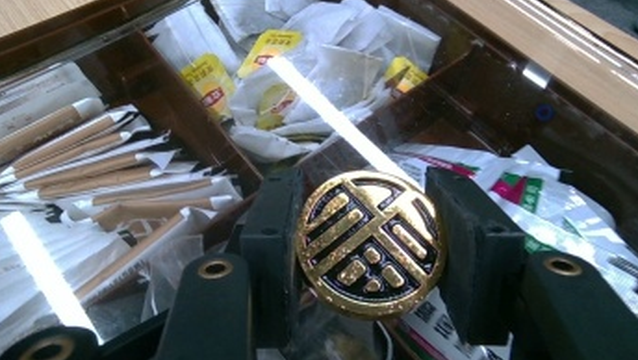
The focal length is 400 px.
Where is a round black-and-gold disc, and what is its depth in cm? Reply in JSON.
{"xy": [370, 249], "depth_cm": 8.4}
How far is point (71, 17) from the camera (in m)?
0.187
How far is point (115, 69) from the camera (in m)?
0.214
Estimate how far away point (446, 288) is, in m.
0.085
